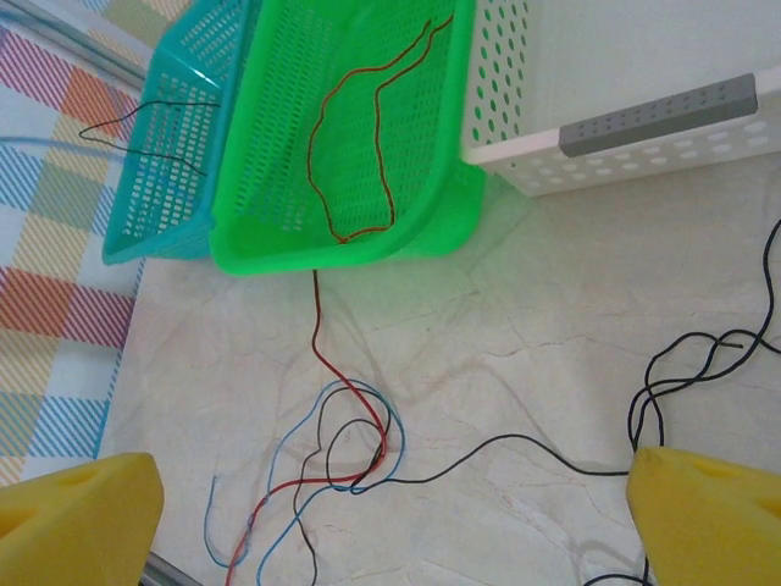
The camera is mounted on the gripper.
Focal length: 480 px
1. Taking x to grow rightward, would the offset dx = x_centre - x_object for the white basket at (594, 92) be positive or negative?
Negative.
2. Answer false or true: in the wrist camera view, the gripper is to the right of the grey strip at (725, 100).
False.
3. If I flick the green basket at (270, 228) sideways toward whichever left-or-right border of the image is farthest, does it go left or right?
Right.
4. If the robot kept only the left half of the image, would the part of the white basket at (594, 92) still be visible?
No.
